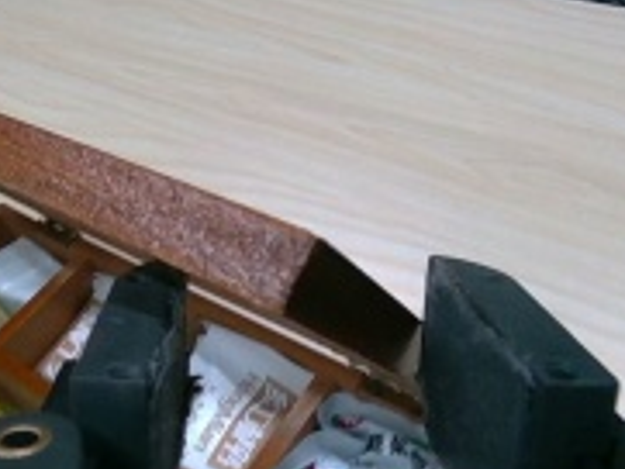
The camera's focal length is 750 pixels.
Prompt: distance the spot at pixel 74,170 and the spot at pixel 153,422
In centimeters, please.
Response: 4

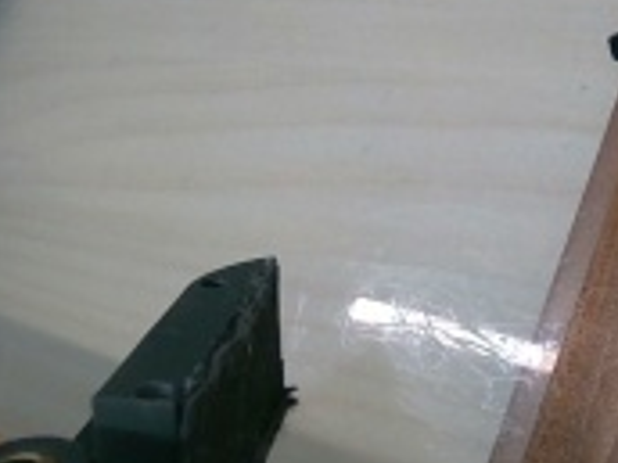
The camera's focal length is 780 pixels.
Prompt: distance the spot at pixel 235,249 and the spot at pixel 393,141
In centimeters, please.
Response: 4

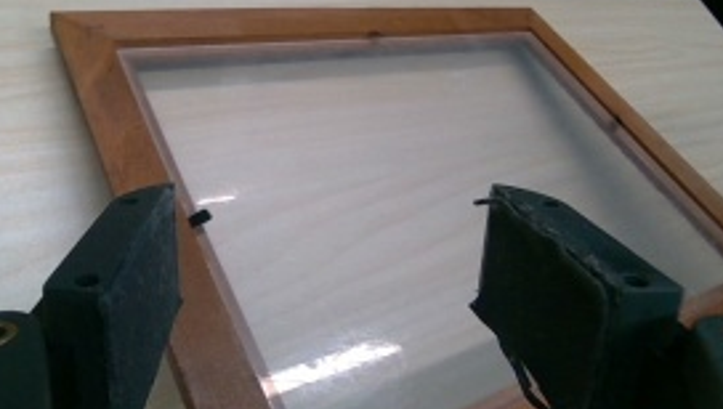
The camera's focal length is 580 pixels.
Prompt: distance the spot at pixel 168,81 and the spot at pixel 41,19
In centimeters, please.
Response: 5

